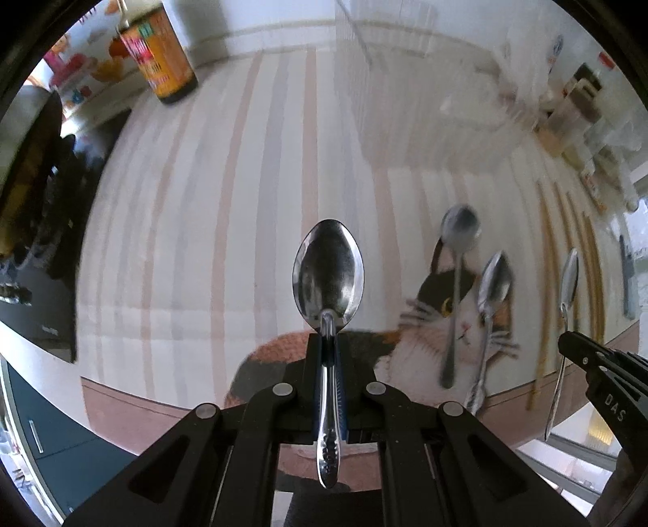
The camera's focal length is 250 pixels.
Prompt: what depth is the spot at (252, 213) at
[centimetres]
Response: The spot at (252, 213) sits about 21.0 cm away.

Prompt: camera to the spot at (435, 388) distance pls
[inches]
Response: 7.1 in.

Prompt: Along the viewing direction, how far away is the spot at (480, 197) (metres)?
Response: Its depth is about 0.214 m.

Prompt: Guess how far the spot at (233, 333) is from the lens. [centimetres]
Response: Around 19.0 cm.

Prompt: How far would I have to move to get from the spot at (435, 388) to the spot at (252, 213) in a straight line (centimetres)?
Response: I get 22.2 cm.

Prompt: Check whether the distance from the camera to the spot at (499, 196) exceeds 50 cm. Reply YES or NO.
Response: NO

